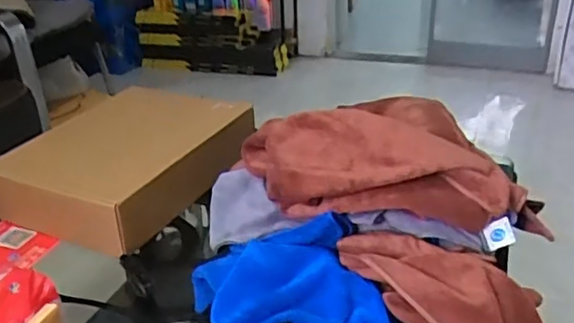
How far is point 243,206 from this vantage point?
2.405 ft

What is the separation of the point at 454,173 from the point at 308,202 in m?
0.158

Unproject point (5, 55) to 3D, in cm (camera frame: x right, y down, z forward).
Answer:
(-88.3, -33.1, 178.9)

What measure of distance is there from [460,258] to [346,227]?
11.6cm

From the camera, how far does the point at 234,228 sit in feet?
2.323

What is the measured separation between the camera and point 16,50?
158.9 cm

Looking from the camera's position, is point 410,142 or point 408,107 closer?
point 410,142

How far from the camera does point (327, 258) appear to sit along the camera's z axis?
2.058ft

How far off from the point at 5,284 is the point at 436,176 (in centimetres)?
47.1

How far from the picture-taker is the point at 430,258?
604 millimetres

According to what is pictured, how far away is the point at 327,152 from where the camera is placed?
63.2 centimetres

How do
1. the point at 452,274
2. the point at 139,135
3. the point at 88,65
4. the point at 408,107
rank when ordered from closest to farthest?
the point at 452,274 < the point at 408,107 < the point at 139,135 < the point at 88,65

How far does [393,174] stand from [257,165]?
19.4cm

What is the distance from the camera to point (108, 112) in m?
1.088

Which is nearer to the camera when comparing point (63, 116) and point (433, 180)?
point (433, 180)

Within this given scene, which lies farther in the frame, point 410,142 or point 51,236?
point 51,236

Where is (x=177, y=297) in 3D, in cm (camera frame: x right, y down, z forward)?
(-13.2, 16.5, 70.4)

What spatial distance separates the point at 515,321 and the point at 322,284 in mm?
189

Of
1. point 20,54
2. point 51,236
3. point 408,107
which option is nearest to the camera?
point 408,107

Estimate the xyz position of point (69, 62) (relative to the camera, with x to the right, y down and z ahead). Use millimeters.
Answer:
(-811, -368, 2152)

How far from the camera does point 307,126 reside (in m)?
0.656

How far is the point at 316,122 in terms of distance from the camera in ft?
2.134

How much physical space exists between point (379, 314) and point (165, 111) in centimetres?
61.0
